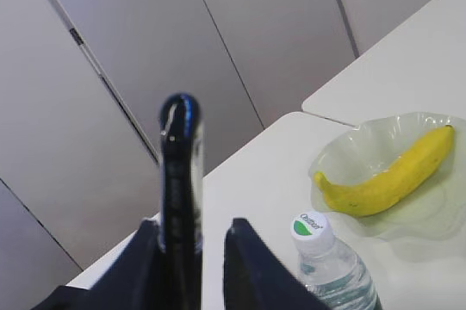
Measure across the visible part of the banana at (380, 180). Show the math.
Physical span ≈ 16.9 cm
Opposite edges: (325, 201), (446, 156)
Span in pixels = √((446 - 325)² + (201 - 156)²) = 129 px
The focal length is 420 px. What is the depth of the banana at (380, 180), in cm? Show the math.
Distance = focal length · physical span / span in pixels = 420 · 16.9 / 129 = 55.0 cm
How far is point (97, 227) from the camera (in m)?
1.365
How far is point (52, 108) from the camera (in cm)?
120.2
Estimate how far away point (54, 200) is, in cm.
128.3
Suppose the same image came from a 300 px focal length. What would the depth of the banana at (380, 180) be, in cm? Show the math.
Distance = focal length · physical span / span in pixels = 300 · 16.9 / 129 = 39.3 cm
